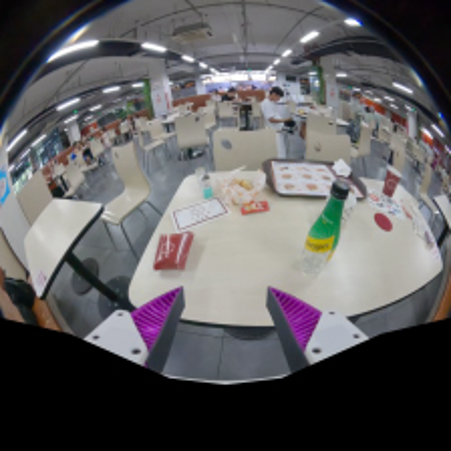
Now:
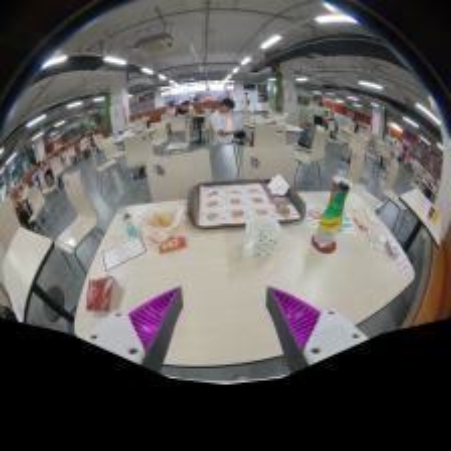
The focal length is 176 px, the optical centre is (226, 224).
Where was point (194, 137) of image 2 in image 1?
[241, 124]
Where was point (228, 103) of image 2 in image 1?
[277, 91]
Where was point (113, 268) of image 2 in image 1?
[187, 228]
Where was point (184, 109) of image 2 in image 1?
[230, 96]
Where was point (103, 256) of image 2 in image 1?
[175, 216]
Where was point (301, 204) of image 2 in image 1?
[362, 186]
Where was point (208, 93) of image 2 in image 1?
[250, 83]
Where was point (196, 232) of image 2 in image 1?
[275, 199]
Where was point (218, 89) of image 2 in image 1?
[260, 79]
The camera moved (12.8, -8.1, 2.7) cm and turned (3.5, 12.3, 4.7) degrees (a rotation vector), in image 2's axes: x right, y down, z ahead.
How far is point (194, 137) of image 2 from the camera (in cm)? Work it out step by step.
Same point in image 1: (241, 124)
Lens distortion: too large to triangulate
Estimated depth ≈ 414.0 cm
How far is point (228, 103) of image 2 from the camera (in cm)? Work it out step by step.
Same point in image 1: (277, 91)
Lens distortion: too large to triangulate
Estimated depth ≈ 204.9 cm
